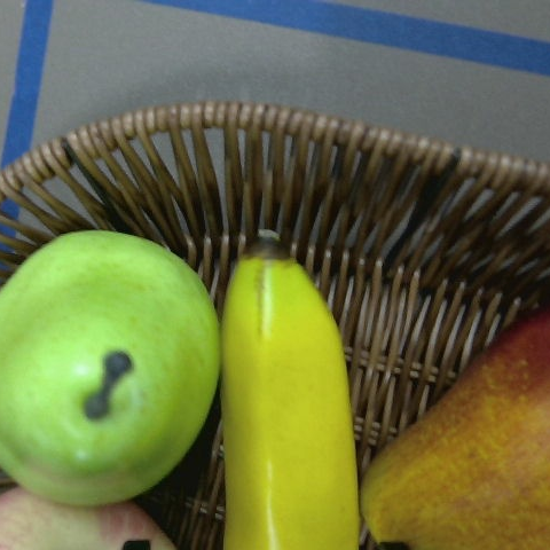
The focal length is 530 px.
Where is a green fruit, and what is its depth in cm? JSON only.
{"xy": [84, 366], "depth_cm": 12.4}
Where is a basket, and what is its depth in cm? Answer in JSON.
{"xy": [307, 162], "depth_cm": 15.5}
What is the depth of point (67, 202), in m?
0.191
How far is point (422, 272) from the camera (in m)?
0.170
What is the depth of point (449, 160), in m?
0.131
